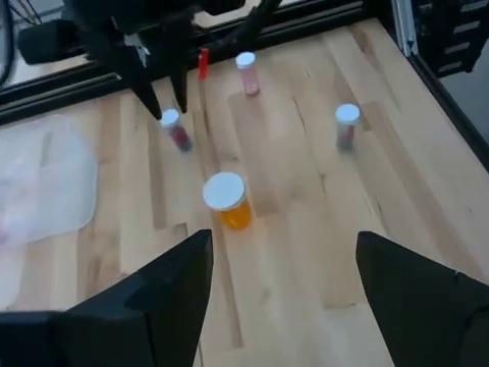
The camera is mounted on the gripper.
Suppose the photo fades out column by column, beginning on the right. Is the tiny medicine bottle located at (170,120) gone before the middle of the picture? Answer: no
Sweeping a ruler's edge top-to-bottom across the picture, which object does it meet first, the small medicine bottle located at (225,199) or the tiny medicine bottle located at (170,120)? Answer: the tiny medicine bottle
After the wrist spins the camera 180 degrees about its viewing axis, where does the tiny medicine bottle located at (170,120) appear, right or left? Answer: right
